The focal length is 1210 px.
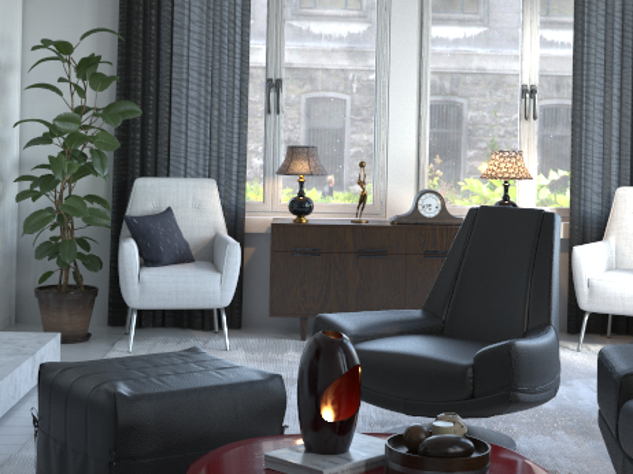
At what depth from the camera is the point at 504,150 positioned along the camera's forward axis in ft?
22.1

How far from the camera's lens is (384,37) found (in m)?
6.66

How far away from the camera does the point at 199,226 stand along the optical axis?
646 centimetres

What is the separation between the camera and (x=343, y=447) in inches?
114

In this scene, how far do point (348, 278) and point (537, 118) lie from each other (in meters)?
1.44

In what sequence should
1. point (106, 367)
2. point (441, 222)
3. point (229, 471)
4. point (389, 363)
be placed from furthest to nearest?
point (441, 222), point (389, 363), point (106, 367), point (229, 471)

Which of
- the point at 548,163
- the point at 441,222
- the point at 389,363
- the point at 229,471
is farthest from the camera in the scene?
the point at 548,163

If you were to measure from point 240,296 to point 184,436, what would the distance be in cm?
321

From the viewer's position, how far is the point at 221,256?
19.9 ft

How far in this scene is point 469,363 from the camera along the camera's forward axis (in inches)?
154

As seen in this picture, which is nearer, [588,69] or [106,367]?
[106,367]

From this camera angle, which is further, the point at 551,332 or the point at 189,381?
the point at 551,332

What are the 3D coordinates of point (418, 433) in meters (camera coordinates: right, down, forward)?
(0.23, 0.45, 2.83)

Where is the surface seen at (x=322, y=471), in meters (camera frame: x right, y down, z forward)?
(0.02, 0.52, 2.77)

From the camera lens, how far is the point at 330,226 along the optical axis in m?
6.26

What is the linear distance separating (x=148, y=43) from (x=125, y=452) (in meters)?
3.60

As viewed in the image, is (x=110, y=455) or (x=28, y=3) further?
(x=28, y=3)

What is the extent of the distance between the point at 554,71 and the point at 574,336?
1464 millimetres

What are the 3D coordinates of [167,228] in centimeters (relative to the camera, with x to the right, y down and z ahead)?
(-75, -5, 618)

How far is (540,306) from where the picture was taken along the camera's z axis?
4.34m

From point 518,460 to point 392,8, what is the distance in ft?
13.2

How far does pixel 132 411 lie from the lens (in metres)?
3.37

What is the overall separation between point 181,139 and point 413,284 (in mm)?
1488
